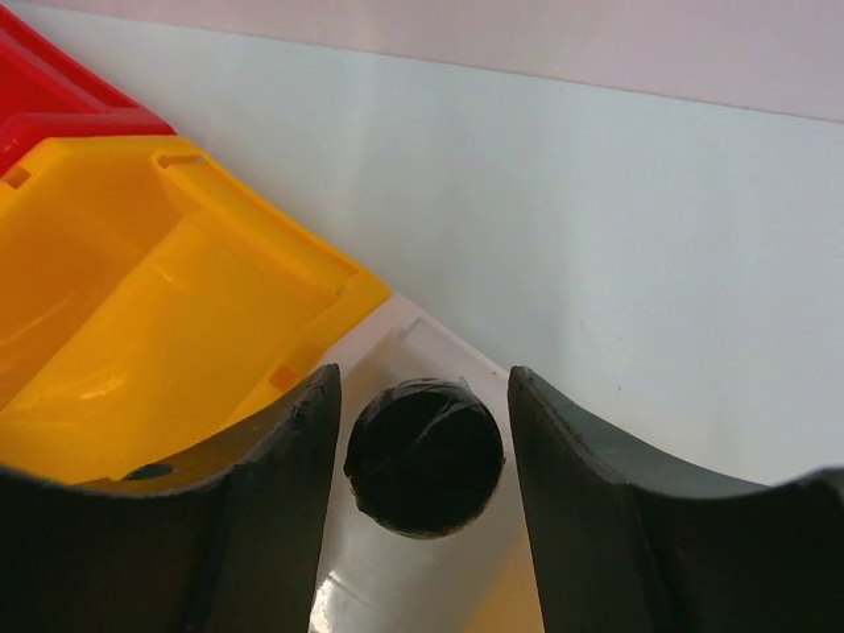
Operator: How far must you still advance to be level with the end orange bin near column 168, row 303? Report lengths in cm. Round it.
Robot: ~8cm.
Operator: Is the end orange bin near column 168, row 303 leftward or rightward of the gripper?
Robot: Left.
